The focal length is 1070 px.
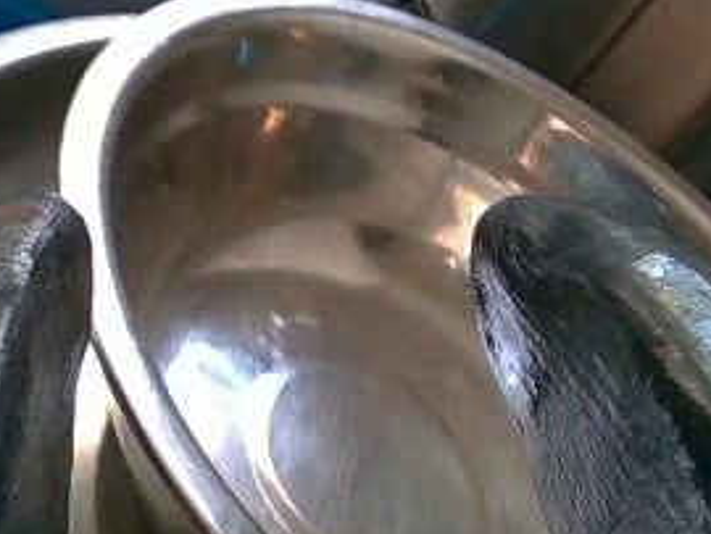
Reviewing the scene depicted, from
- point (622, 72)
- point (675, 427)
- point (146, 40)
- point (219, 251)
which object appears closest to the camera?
point (675, 427)

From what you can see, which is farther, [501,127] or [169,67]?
[501,127]

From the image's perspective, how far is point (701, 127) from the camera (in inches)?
12.29

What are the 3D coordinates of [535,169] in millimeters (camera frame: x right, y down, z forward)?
(32, -18, 202)

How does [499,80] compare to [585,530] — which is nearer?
[585,530]

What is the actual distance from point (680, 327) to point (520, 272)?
0.068 feet

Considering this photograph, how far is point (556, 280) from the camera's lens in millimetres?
88

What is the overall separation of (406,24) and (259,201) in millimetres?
43

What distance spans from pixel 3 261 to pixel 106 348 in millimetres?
40

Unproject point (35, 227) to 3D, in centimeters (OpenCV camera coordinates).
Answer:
(-2.7, -0.3, 8.5)

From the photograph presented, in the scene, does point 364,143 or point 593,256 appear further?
point 364,143

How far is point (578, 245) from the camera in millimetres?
89

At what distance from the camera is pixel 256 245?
188 millimetres

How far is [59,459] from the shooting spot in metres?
0.074

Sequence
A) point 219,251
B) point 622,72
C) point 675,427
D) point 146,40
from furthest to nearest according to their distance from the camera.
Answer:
point 622,72 → point 219,251 → point 146,40 → point 675,427

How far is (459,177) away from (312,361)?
0.154 ft

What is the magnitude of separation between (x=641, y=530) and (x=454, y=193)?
12.9 centimetres

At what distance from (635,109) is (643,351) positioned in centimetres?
24.9

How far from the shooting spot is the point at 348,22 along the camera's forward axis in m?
0.188

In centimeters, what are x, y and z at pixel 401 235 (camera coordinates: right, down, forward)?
(0.8, -0.6, 19.6)

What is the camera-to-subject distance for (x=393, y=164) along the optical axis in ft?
0.651

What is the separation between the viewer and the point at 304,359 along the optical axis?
181 mm

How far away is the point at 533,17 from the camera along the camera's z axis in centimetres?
30.7
